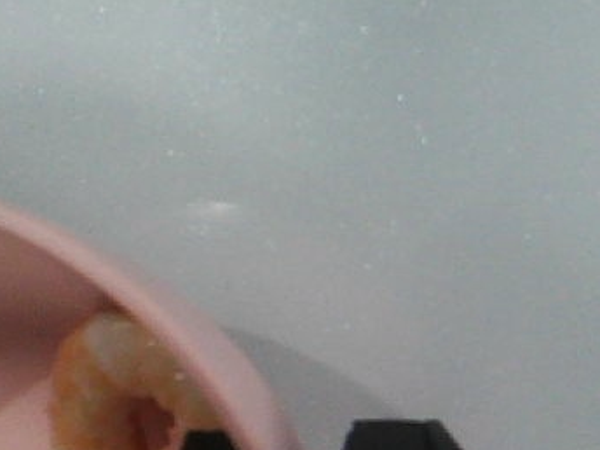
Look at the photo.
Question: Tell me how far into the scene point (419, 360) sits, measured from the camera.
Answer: 155 mm

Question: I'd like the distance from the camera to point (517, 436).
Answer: 150 mm

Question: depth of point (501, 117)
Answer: 151 mm

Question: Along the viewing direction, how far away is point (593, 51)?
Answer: 147 mm

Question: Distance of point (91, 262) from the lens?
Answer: 153 mm

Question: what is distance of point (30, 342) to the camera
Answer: 160 mm

